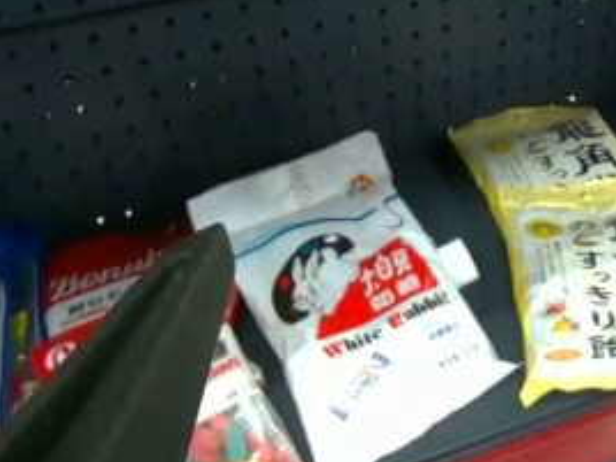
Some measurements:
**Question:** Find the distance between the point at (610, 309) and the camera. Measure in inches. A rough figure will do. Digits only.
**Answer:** 18

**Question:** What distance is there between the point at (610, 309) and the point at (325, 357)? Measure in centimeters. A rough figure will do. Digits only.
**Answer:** 19

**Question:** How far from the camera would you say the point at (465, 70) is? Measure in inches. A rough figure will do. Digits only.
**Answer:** 24

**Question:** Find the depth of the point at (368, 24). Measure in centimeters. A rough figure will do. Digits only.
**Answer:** 57

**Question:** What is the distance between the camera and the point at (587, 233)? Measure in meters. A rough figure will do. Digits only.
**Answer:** 0.51

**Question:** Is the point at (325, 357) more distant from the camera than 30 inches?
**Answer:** nope

